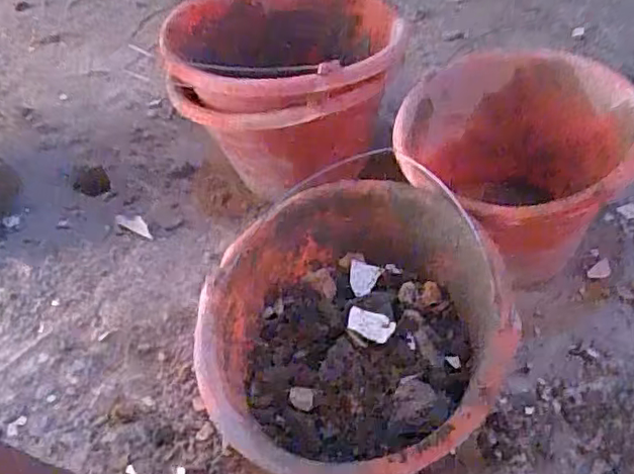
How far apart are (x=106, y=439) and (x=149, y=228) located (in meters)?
0.251

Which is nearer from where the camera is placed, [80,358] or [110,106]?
[80,358]

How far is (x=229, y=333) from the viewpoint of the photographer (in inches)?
18.73

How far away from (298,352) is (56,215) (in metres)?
0.417

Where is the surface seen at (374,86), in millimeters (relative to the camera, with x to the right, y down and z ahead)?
(57, -146, 611)

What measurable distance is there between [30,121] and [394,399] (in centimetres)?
68.8

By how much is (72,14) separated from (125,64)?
208 millimetres

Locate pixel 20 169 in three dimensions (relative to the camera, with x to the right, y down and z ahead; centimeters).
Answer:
(-37.5, -8.4, 82.4)

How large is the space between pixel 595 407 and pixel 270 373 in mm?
302

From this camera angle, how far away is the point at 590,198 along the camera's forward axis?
497 millimetres

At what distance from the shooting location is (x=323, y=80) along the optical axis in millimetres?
581

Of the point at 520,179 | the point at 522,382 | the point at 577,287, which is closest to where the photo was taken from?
the point at 522,382

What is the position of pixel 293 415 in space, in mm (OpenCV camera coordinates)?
(-17, 133, 452)

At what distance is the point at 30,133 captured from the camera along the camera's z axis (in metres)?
0.870

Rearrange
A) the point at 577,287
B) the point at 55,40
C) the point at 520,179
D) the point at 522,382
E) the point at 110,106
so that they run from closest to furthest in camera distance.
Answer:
the point at 522,382, the point at 577,287, the point at 520,179, the point at 110,106, the point at 55,40

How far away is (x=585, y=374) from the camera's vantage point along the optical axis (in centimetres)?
56.1

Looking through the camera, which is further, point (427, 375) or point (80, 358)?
point (80, 358)

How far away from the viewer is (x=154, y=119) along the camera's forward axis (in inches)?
33.82

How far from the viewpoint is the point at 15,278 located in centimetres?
70.2

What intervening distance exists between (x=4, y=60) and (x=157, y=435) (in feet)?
2.191

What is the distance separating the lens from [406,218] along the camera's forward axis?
52.7 centimetres

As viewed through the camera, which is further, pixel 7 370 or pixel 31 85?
pixel 31 85

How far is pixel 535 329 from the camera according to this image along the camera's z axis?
0.595 m
